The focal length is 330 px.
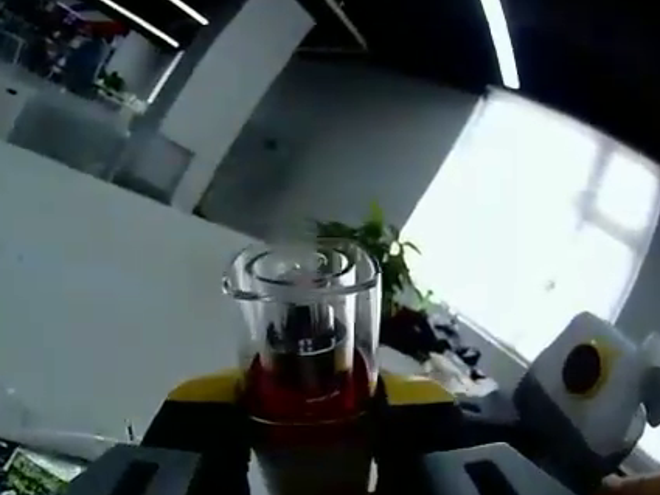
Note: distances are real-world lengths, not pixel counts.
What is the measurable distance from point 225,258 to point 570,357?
95.9 cm

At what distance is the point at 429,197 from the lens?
2.382 meters

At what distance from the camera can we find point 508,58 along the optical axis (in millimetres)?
1723

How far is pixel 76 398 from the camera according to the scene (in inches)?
9.82

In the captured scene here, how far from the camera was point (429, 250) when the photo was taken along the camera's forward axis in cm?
231.9

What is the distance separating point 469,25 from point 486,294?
80.50 inches

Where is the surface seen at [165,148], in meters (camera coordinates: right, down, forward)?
(-0.945, -0.573, 1.670)

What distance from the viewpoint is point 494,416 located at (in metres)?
0.140

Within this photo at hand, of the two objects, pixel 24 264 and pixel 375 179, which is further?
pixel 375 179

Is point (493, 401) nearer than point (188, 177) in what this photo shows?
Yes

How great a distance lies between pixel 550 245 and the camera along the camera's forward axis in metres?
1.886

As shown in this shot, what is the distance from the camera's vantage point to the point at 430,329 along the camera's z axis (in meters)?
1.334

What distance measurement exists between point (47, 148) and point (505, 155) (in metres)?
2.682

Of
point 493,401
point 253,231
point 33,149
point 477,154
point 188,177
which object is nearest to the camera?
point 493,401

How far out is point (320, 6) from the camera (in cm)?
260.0

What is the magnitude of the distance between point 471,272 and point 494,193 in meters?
0.594

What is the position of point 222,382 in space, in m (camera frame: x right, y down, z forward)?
(-0.034, 0.044, 0.096)

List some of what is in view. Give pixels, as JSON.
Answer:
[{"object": "white counter", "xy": [3, 270]}]
